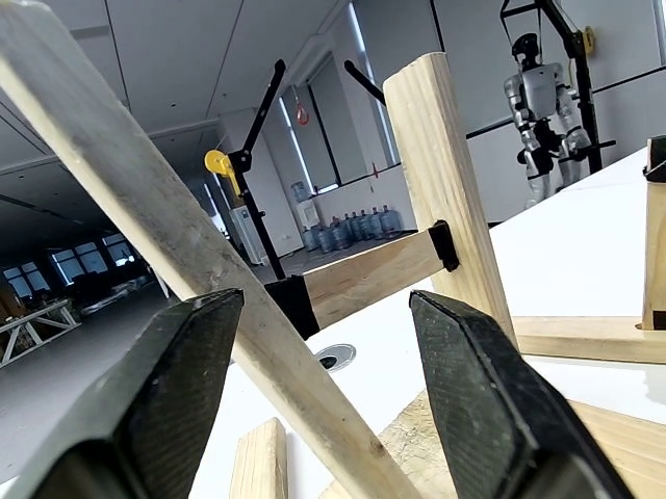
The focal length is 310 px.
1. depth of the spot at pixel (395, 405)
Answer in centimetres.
about 26.2 centimetres
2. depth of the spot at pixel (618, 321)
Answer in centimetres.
about 24.0 centimetres
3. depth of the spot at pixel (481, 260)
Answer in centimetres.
about 18.3 centimetres
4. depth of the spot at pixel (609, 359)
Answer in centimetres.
about 23.0 centimetres
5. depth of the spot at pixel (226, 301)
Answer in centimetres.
about 8.6 centimetres
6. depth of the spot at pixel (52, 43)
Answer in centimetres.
about 8.4 centimetres
